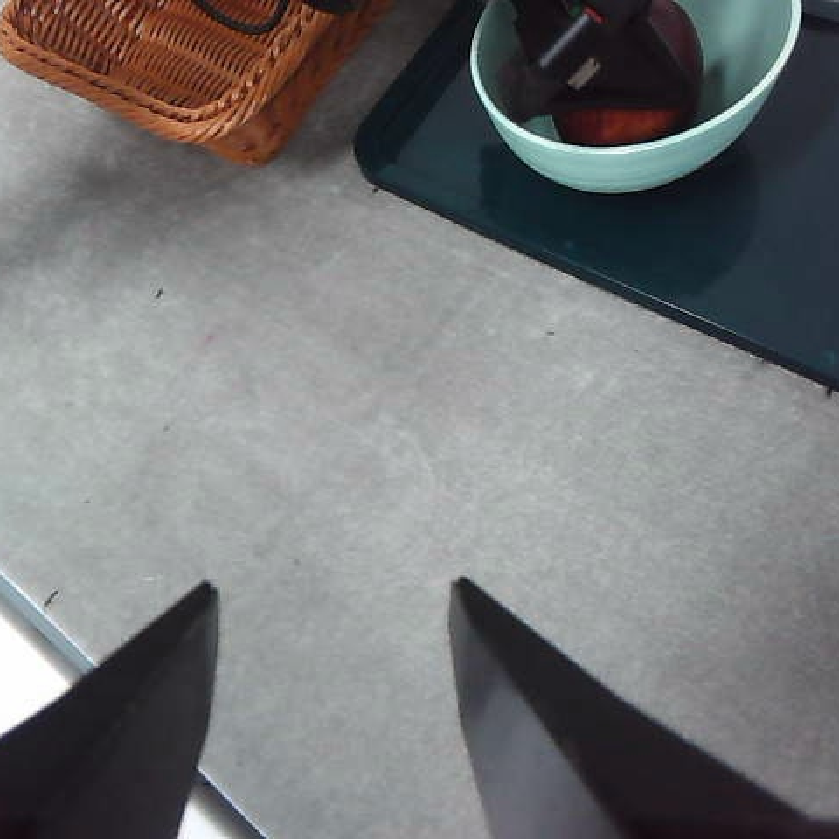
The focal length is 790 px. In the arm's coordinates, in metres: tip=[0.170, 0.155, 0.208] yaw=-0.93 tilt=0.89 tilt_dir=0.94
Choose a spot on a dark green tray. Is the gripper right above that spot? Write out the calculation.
Dark green tray: pixel (754, 249)
Spot straight below the gripper: (509, 727)
Offset right in the image ≈ 0.115 m
Offset up in the image ≈ 0.175 m
Image right, in the arm's axes = (cos(yaw), sin(yaw)) = (cos(-0.93), sin(-0.93)) = (0.598, -0.802)
Image up, in the arm's axes = (-sin(yaw), cos(yaw)) = (0.802, 0.598)
Move = offset right × image right + offset up × image up = 0.115 × (0.598, -0.802) + 0.175 × (0.802, 0.598) = (0.209, 0.012) m
New position = tip + move = (0.170, 0.155) + (0.209, 0.012) = (0.379, 0.167) m
Length of the move = √(0.209² + 0.012²) = 0.209 m
Lined up (within 0.02 m)? 0.209 ≥ 0.02, so no
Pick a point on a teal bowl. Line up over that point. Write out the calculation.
Teal bowl: pixel (748, 35)
Spot straight below the gripper: (509, 727)
Offset right in the image ≈ 0.125 m
Offset up in the image ≈ 0.249 m
Image right, in the arm's axes = (cos(yaw), sin(yaw)) = (cos(-0.93), sin(-0.93)) = (0.598, -0.802)
Image up, in the arm's axes = (-sin(yaw), cos(yaw)) = (0.802, 0.598)
Move = offset right × image right + offset up × image up = 0.125 × (0.598, -0.802) + 0.249 × (0.802, 0.598) = (0.274, 0.049) m
New position = tip + move = (0.170, 0.155) + (0.274, 0.049) = (0.444, 0.204) m
Length of the move = √(0.274² + 0.049²) = 0.278 m
Lined up to begin with (within 0.02 m)? 0.278 ≥ 0.02, so no
